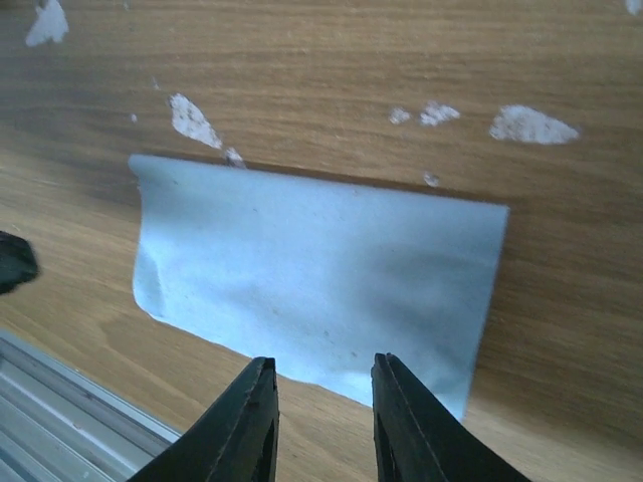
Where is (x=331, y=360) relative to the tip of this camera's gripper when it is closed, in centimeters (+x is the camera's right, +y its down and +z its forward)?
(0.2, 0.6, 3.4)

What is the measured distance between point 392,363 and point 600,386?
0.177ft

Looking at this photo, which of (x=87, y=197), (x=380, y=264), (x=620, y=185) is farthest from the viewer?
(x=87, y=197)

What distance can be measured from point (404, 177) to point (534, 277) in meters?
0.042

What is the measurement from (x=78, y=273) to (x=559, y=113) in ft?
0.687

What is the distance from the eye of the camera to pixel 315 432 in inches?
5.48

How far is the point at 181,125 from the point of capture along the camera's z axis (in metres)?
0.146

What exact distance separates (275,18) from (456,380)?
0.121 metres

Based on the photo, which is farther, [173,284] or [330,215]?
[173,284]

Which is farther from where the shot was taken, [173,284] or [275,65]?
[173,284]

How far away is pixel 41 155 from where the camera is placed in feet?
0.634

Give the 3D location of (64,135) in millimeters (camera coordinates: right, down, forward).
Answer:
(-121, -50, 181)

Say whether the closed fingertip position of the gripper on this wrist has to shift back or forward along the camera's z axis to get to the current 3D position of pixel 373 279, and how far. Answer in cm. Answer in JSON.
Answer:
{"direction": "forward", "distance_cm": 2.3}

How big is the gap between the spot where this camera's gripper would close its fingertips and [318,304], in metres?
0.035

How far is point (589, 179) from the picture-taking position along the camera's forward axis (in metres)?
0.090

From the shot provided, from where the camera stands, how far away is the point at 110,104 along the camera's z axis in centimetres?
16.3

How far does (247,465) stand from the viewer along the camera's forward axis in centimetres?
6.9

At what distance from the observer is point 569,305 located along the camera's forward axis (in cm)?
9.6

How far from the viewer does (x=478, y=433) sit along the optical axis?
0.111m

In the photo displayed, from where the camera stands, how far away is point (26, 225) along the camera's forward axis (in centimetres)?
21.1

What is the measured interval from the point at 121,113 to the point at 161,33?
0.124ft

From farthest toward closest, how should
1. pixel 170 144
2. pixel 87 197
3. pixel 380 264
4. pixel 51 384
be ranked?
pixel 51 384, pixel 87 197, pixel 170 144, pixel 380 264

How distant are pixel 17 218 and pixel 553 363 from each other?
25.8cm

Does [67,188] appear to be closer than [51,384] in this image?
Yes

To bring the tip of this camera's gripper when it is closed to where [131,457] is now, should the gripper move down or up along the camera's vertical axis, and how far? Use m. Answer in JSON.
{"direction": "down", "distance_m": 0.078}

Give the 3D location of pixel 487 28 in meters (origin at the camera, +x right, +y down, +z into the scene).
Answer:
(0.040, -0.052, 0.094)

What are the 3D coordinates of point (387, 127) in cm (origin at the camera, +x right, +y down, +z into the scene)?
(1.8, -3.2, 11.0)
